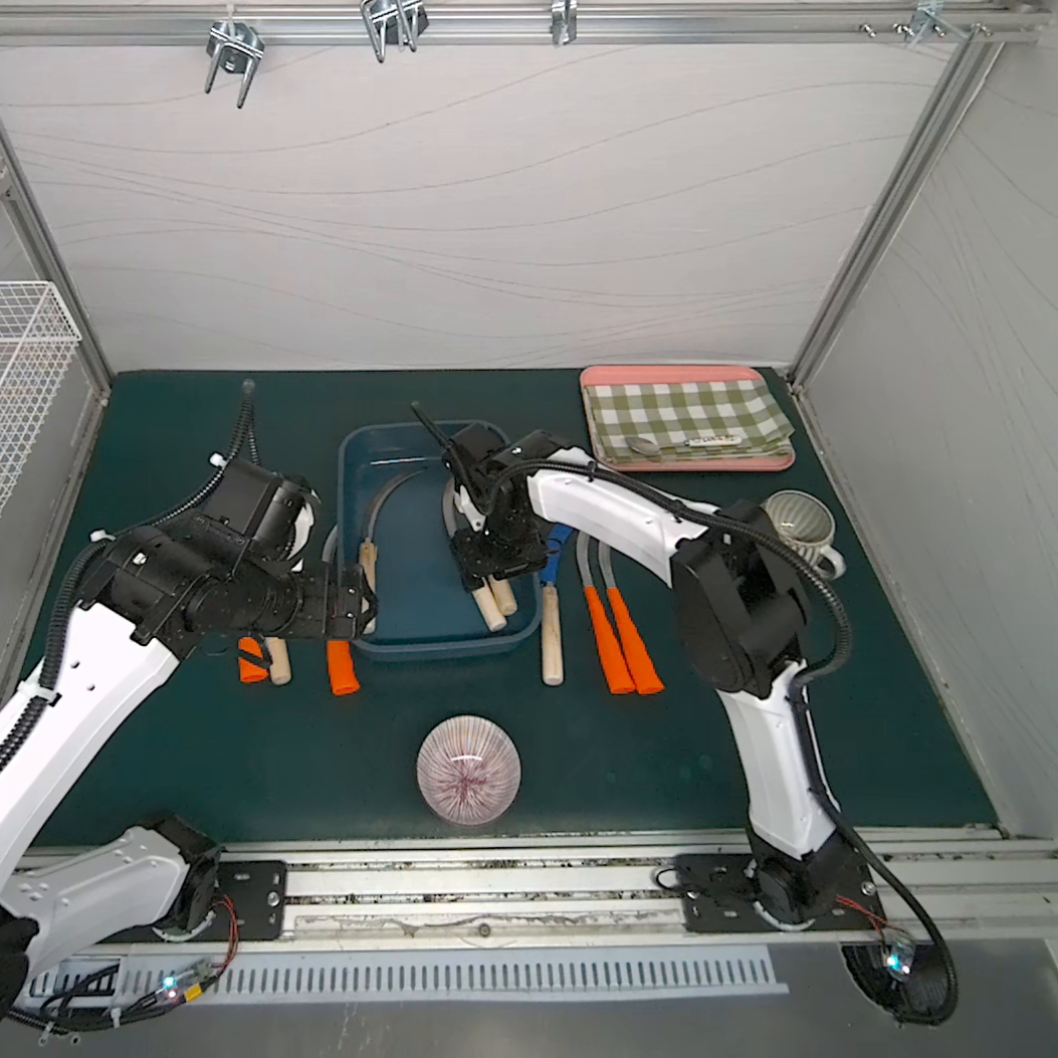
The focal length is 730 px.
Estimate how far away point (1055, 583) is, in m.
0.780
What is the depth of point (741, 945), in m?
0.730
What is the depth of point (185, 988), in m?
0.695
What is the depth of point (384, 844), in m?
0.806
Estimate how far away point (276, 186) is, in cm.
99.3
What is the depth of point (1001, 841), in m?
0.824
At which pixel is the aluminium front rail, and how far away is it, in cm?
(957, 884), 77.8 cm
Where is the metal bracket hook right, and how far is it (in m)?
(931, 14), 0.779 m
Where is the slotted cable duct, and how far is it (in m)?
(140, 983), 0.709 m
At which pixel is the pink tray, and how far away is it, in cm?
(593, 376), 124.0 cm
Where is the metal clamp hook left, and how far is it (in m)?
(233, 45), 0.812 m
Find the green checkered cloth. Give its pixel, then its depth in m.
(657, 422), 1.168 m
